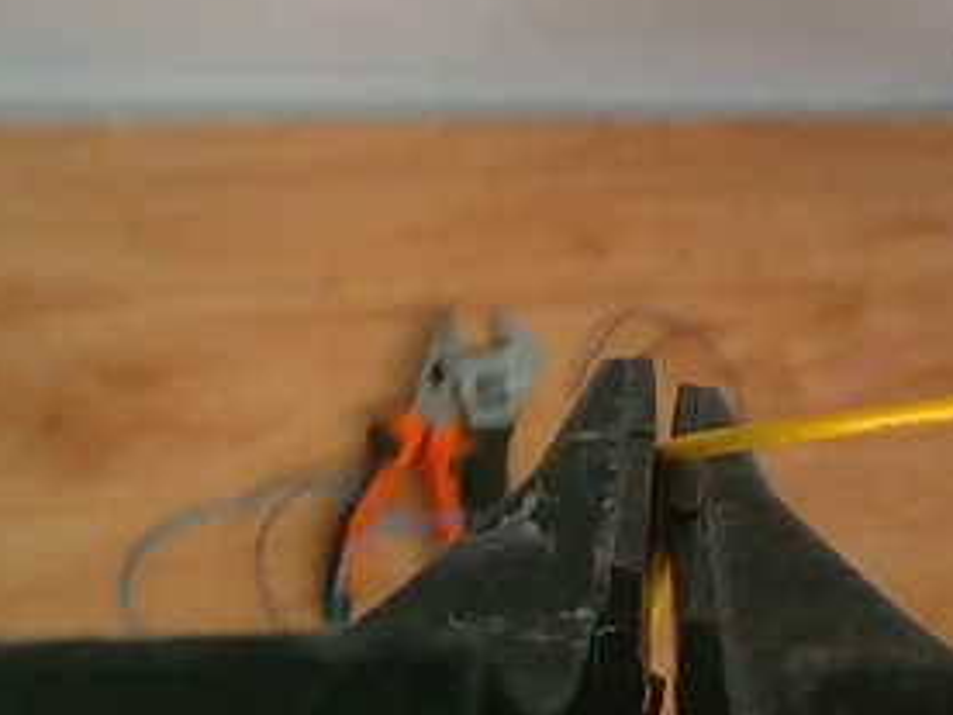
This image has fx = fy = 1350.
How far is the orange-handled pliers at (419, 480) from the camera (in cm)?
56.7
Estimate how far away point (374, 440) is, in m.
0.573
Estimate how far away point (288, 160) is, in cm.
66.1
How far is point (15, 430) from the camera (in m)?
0.518
